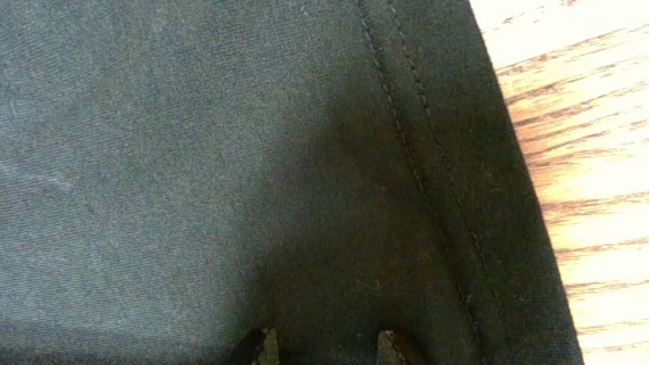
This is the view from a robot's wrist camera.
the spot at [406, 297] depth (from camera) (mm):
93
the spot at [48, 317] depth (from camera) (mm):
105
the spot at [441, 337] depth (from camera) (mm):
93
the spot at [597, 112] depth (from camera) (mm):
83
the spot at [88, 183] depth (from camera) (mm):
98
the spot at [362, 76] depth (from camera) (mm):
88
